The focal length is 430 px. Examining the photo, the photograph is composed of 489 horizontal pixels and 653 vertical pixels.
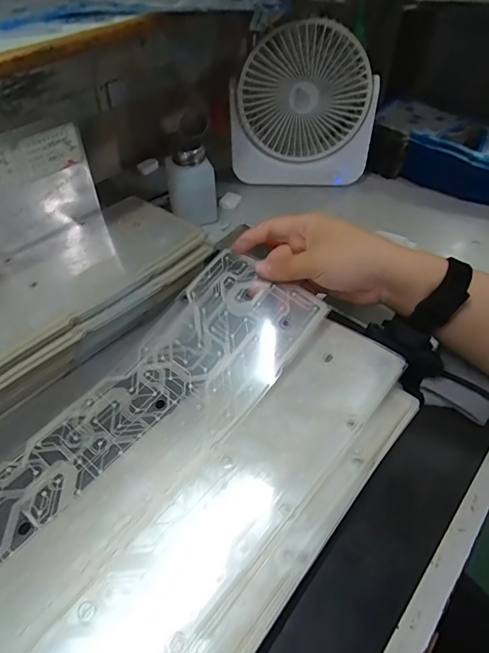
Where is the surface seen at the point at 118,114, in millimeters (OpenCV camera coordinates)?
(-196, -328, 660)

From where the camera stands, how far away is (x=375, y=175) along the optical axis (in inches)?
26.00

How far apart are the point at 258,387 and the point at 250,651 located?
17.4 cm

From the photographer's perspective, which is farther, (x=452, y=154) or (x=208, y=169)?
(x=452, y=154)

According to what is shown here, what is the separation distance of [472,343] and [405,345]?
0.054 meters

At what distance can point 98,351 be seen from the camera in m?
0.421

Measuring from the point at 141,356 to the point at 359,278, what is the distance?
0.204 m

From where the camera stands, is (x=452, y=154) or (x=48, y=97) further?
(x=452, y=154)

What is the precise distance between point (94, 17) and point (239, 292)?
0.768ft

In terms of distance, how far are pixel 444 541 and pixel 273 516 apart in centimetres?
12.6

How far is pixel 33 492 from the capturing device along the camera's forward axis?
12.12 inches

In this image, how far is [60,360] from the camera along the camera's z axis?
0.387m

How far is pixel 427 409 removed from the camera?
1.236ft

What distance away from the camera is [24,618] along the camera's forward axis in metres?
0.255

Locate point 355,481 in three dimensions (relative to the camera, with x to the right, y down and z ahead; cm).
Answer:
(8.2, 11.5, 31.5)

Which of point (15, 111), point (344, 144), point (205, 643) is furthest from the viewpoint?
point (344, 144)

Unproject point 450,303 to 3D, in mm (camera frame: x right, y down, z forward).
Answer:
(171, -19, 353)

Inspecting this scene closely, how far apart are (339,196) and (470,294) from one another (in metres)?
0.344

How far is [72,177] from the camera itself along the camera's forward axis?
1.446ft

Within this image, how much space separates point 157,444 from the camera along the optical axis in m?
0.330

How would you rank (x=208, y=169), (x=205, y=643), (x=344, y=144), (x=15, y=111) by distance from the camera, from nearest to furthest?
(x=205, y=643) < (x=15, y=111) < (x=208, y=169) < (x=344, y=144)

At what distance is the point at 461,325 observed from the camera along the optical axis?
0.361 meters
